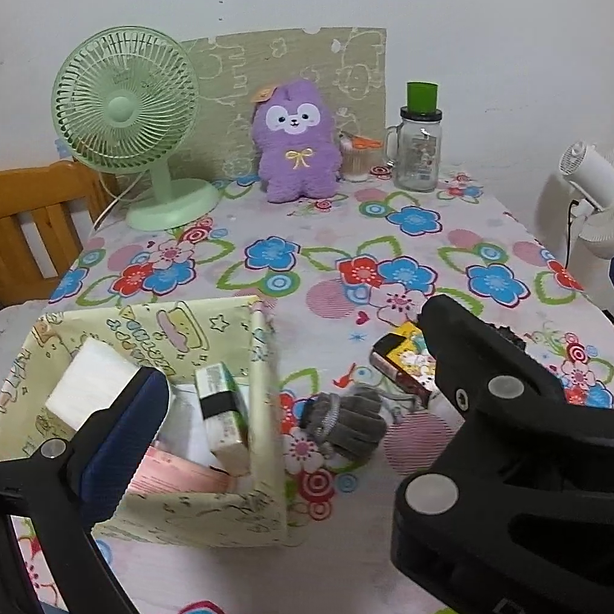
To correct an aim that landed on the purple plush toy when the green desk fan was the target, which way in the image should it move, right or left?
left
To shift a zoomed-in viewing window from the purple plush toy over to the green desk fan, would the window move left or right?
left
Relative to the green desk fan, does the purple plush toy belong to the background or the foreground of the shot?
the background
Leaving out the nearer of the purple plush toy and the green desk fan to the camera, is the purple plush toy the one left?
yes
